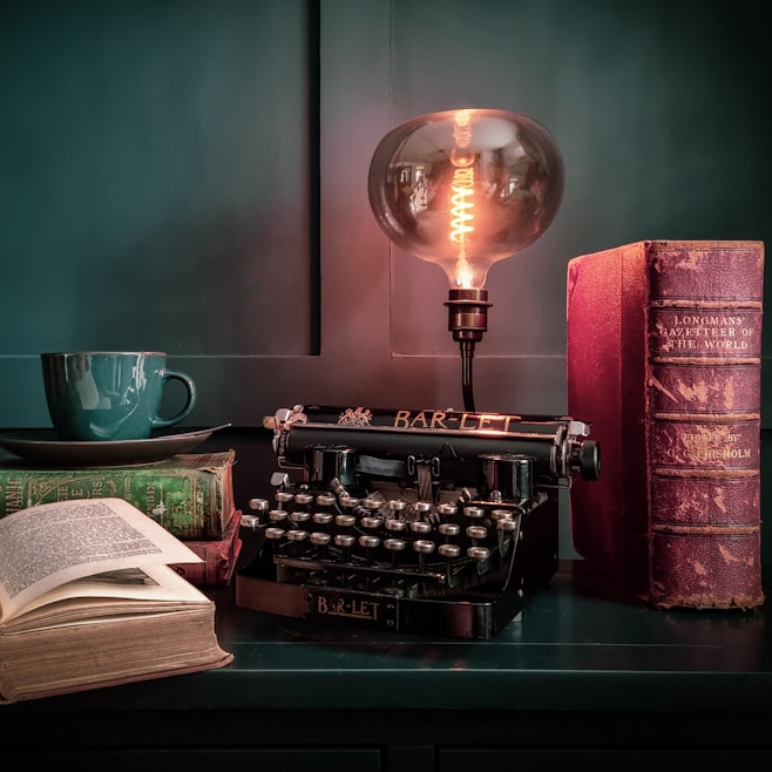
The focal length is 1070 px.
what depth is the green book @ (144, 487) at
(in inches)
Approximately 33.0 inches.
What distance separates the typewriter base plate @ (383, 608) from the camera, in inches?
Approximately 28.6 inches.
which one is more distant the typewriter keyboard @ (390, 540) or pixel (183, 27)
Pixel (183, 27).
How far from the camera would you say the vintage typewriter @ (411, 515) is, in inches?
Approximately 30.7 inches.
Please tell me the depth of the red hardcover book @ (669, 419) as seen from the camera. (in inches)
Approximately 30.7 inches.
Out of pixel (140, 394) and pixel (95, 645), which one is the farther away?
Pixel (140, 394).
